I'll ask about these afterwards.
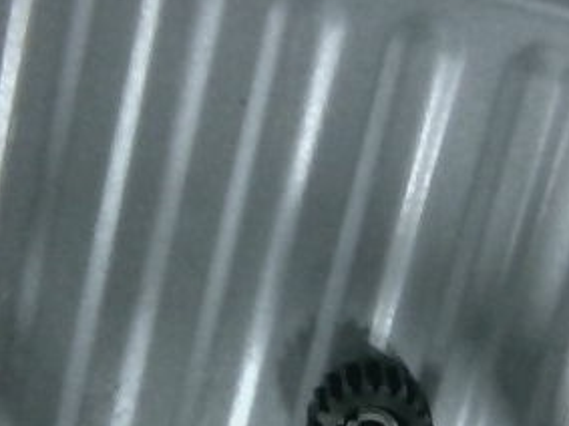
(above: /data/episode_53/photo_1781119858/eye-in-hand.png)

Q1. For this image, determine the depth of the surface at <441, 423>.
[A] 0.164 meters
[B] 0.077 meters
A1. A

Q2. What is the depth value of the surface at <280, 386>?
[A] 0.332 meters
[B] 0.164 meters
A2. B

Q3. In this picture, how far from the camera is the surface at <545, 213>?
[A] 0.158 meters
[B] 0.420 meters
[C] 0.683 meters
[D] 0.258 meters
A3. A

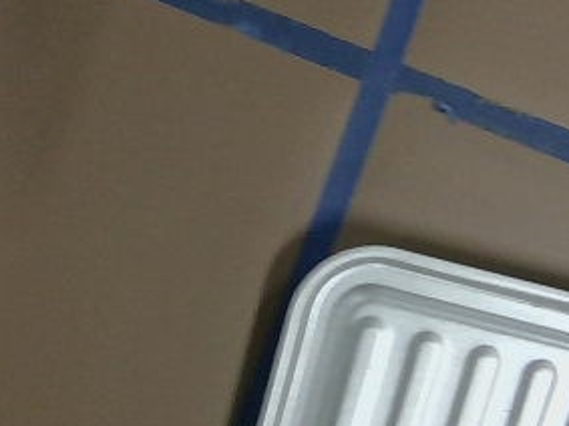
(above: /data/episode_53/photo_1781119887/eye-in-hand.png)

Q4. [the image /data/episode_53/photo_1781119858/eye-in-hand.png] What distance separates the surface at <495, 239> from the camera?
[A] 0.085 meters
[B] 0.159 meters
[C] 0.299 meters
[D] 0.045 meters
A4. B

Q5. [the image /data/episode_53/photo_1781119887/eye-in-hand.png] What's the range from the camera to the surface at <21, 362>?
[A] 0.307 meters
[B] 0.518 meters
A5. A

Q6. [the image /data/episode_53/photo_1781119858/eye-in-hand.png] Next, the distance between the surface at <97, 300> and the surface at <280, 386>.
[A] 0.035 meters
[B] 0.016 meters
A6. A

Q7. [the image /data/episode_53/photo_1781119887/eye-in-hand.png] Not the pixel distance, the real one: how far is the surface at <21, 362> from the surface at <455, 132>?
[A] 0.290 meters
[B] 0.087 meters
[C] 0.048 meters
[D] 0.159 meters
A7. D

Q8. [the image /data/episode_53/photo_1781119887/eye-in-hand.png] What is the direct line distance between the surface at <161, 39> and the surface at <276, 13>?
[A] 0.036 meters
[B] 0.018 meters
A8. A

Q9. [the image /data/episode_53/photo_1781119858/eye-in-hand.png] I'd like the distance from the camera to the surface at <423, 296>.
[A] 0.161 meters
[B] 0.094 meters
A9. A

